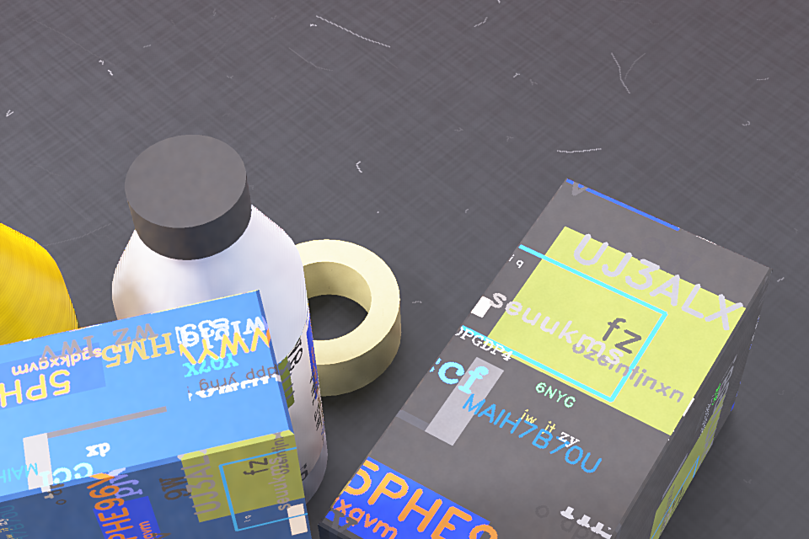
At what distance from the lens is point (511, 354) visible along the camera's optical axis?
1.354ft

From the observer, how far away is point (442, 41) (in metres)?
0.59

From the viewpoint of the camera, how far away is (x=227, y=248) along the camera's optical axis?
0.38 meters

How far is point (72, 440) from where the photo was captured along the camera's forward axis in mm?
294

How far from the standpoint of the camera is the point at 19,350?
0.31 m

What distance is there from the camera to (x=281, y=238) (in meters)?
0.40

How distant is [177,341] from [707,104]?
1.040 ft

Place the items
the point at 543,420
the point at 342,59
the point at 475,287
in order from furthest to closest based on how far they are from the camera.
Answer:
the point at 342,59 > the point at 475,287 > the point at 543,420

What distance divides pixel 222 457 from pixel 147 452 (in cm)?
1.4

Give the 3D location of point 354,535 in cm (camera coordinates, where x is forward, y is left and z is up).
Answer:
(38.2, 1.3, -6.7)

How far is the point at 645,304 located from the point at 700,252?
0.03m

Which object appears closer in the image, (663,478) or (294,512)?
(294,512)

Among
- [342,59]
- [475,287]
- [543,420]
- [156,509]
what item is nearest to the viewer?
[156,509]

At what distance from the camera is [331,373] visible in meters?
0.49

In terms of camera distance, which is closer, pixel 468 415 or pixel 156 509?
pixel 156 509

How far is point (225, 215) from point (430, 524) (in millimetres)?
94

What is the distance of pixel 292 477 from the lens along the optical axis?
307mm

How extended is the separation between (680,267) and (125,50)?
0.868ft

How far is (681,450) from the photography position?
422mm

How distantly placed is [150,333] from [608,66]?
1.041ft

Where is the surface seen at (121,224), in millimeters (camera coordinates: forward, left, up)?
(542, 102, 16)

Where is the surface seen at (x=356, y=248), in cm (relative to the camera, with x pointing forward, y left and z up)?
(50.9, 1.6, 0.7)
